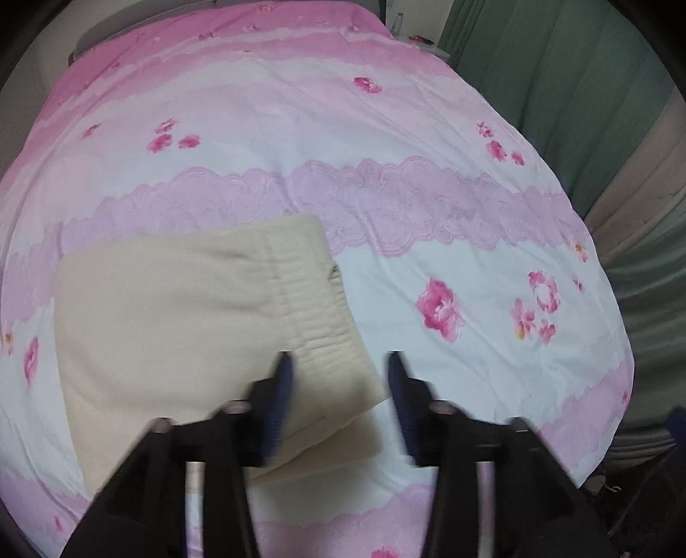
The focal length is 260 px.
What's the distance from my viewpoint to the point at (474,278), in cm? About 29.2 centimetres.
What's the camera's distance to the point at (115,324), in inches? About 5.9 inches.
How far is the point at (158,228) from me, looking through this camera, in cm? About 23.6 centimetres.
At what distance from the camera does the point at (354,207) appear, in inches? About 11.7 inches.
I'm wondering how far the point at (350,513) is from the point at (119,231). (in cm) About 39.3 centimetres.
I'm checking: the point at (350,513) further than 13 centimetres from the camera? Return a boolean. True
